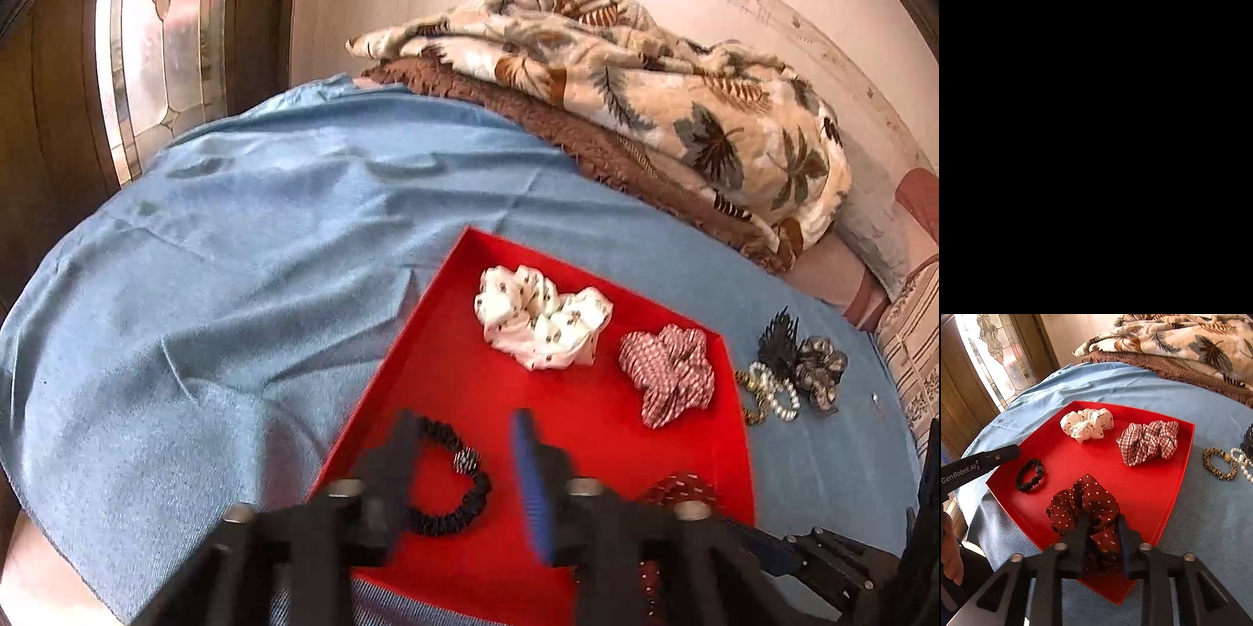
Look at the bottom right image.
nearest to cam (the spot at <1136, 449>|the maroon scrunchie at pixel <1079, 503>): The maroon scrunchie at pixel <1079, 503>.
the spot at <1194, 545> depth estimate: 0.112 m.
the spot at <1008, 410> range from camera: 0.462 m.
